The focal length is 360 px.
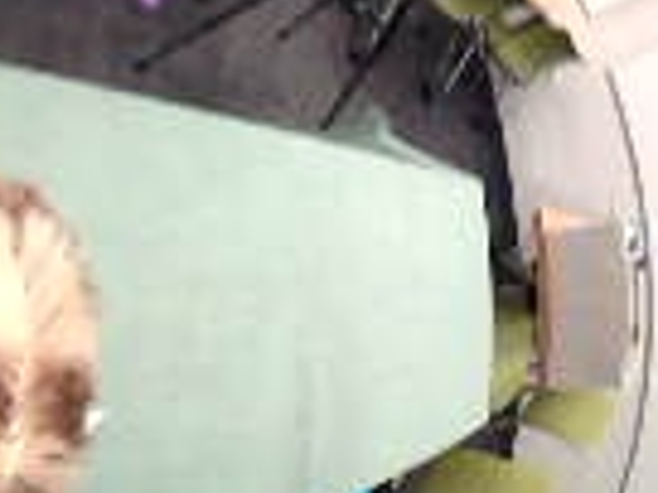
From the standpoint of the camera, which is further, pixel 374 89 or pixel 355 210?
pixel 374 89

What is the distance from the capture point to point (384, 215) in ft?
1.712

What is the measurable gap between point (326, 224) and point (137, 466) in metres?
0.325

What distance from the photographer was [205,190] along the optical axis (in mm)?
339

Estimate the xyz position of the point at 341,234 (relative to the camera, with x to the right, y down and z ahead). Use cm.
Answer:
(1.5, -1.4, 46.0)

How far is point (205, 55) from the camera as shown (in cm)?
111.4

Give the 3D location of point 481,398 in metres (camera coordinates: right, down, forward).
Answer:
(0.308, 0.301, 0.700)

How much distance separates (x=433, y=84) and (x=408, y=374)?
6.576ft

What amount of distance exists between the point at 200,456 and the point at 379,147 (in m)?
0.595

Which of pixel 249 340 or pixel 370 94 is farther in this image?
pixel 370 94

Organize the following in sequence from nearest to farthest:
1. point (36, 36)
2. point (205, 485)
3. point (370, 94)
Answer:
1. point (205, 485)
2. point (36, 36)
3. point (370, 94)

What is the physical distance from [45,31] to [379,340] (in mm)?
1206

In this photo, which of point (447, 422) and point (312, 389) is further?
point (447, 422)

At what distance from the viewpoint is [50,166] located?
238mm

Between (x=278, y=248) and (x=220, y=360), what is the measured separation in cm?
13.1

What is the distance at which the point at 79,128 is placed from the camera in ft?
0.836

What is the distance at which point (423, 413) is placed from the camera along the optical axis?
0.555m

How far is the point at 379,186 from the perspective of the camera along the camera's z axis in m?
0.521

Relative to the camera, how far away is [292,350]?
0.395 meters

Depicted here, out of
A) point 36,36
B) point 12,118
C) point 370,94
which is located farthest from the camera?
point 370,94

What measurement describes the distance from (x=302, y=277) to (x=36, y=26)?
1.121 metres

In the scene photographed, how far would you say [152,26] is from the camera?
0.983 metres

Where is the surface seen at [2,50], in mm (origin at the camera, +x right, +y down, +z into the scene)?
(-912, -548, 663)
